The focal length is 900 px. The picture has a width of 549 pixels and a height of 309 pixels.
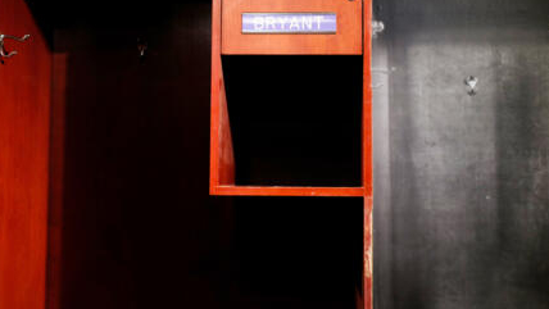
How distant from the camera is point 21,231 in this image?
9.46ft

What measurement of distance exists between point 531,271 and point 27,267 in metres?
1.89

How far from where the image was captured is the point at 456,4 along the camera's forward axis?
11.8 ft

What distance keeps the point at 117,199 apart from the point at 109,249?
0.59 feet

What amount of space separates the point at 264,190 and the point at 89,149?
986 mm

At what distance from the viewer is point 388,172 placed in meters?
3.61

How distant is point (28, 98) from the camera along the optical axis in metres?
2.95

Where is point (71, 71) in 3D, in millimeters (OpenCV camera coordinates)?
(-739, -302, 3214)

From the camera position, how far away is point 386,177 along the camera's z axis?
361 cm

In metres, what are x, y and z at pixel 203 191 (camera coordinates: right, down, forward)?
(-0.25, 0.13, 3.22)

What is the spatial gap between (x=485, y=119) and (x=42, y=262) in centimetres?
177

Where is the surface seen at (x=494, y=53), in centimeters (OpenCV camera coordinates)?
(85, -40, 359)

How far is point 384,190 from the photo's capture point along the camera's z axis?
3.61m

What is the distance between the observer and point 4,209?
2.71 m

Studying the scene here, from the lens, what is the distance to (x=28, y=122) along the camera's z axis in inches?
116

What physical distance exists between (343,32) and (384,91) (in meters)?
1.14

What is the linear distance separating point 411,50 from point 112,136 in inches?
48.5

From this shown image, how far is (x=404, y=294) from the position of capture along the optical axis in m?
3.60
